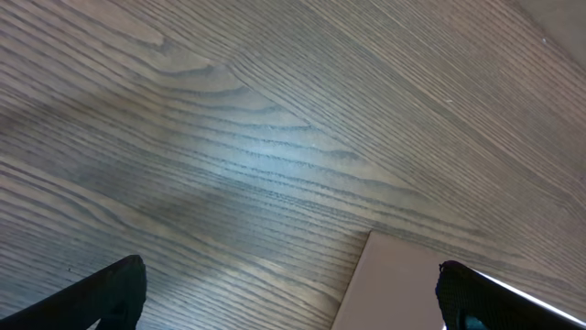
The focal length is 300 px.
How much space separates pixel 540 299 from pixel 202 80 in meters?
0.458

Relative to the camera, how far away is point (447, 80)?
30.9cm

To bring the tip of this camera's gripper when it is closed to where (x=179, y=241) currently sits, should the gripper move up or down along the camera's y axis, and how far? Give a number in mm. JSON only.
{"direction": "down", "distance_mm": 23}

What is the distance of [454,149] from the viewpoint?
31.3 centimetres

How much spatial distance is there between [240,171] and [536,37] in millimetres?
386

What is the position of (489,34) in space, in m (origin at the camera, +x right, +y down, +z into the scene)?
(0.218, -0.146, 0.328)

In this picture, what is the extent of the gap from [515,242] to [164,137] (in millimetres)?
394

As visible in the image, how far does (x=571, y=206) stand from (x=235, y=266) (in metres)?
0.428

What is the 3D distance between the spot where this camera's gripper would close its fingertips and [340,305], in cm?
20.4

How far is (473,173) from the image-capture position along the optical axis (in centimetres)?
32.2

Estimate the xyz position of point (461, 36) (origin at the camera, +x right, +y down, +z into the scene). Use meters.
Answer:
(0.179, -0.138, 0.314)

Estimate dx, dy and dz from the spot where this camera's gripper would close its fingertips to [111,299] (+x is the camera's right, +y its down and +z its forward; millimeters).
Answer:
(-47, 1, -18)

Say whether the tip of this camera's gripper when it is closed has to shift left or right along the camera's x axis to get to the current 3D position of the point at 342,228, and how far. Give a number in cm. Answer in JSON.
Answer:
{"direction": "right", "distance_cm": 4.6}

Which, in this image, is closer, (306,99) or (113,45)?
(113,45)

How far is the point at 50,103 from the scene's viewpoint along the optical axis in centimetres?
19.7

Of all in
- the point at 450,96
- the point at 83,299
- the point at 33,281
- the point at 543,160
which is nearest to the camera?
the point at 83,299

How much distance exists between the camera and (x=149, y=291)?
0.218 m

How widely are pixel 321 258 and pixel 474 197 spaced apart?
18.9 centimetres

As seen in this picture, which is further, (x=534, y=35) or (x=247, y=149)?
(x=534, y=35)

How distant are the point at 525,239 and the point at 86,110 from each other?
462mm

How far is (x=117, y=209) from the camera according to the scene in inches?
8.29

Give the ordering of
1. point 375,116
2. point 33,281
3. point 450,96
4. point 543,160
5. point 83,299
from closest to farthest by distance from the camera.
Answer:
point 83,299
point 33,281
point 375,116
point 450,96
point 543,160

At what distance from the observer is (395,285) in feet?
0.940

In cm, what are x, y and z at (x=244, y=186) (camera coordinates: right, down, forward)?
(-3.9, 1.7, 24.1)

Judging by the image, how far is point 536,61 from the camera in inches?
13.88

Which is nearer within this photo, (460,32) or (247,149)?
(247,149)

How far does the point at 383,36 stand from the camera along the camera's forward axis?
282mm
